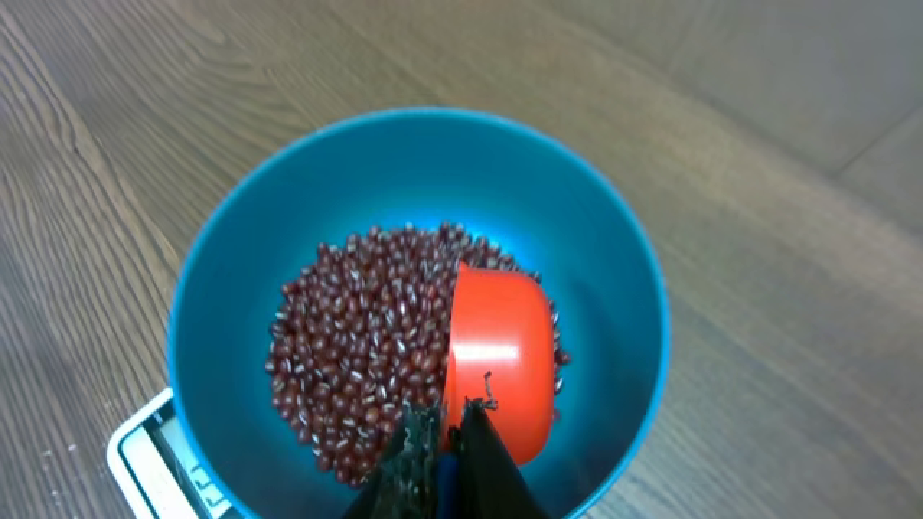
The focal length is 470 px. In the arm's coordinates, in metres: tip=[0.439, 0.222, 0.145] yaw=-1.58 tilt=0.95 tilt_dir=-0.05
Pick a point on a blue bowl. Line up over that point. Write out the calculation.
Blue bowl: pixel (424, 166)
Where the gripper would land: (438, 484)
Gap right in the image ≈ -0.012 m
Gap up in the image ≈ 0.128 m
Image right, in the arm's axes = (cos(yaw), sin(yaw)) = (cos(-1.58), sin(-1.58)) = (-0.009, -1.000)
Image up, in the arm's axes = (-sin(yaw), cos(yaw)) = (1.000, -0.009)
Move = gap right · image right + gap up · image up = -0.012 · (-0.009, -1.000) + 0.128 · (1.000, -0.009) = (0.128, 0.011) m
Target = tip + move = (0.439, 0.222) + (0.128, 0.011) = (0.567, 0.233) m
Length of the move = √(0.128² + 0.011²) = 0.128 m
Lined up to begin with (within 0.02 m)? 0.128 ≥ 0.02, so no
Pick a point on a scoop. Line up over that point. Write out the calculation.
Scoop: pixel (501, 333)
Where the gripper would land: (438, 484)
Gap right in the image ≈ 0.013 m
Gap up in the image ≈ 0.027 m
Image right, in the arm's axes = (cos(yaw), sin(yaw)) = (cos(-1.58), sin(-1.58)) = (-0.009, -1.000)
Image up, in the arm's axes = (-sin(yaw), cos(yaw)) = (1.000, -0.009)
Move = gap right · image right + gap up · image up = 0.013 · (-0.009, -1.000) + 0.027 · (1.000, -0.009) = (0.027, -0.013) m
Target = tip + move = (0.439, 0.222) + (0.027, -0.013) = (0.466, 0.209) m
Length of the move = √(0.027² + (-0.013)²) = 0.030 m
Lined up to begin with (within 0.02 m)? 0.030 ≥ 0.02, so no
